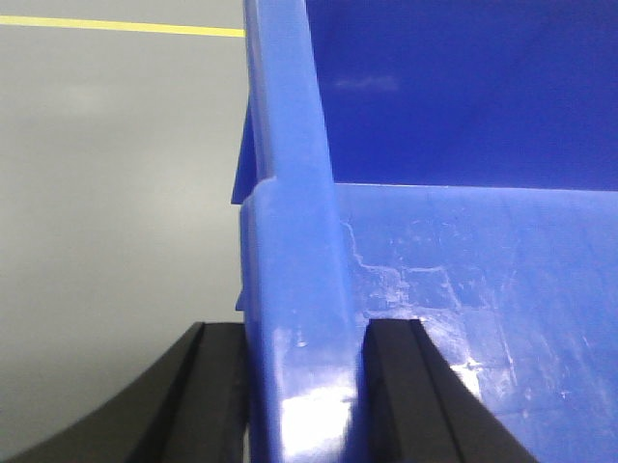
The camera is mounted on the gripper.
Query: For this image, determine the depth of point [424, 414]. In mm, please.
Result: 77 millimetres.
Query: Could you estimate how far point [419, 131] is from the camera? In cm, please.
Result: About 27.5 centimetres.
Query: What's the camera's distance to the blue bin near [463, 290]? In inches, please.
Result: Somewhere near 12.3 inches.
